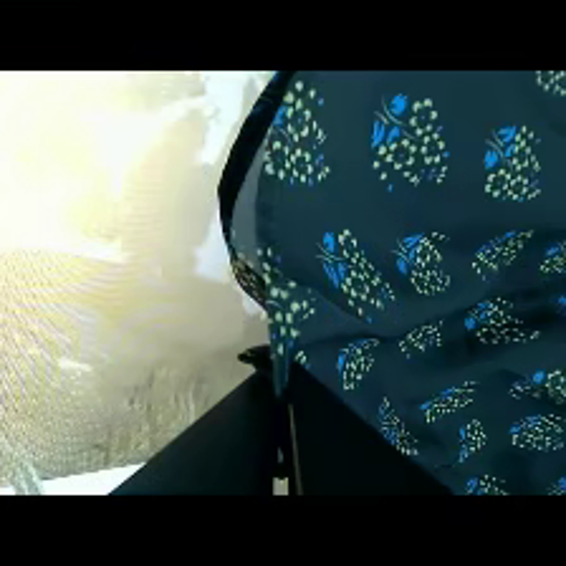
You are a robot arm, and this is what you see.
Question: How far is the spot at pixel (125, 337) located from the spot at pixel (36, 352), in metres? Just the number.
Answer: 0.027

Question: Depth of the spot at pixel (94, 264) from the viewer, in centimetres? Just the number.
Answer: 17.4

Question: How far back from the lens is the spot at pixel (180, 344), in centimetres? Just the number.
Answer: 20.0

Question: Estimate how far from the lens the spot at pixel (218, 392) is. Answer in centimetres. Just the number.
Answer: 21.6

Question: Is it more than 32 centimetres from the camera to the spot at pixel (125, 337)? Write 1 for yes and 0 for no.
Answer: 0

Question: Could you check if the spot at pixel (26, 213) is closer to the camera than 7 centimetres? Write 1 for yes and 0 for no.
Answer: 0

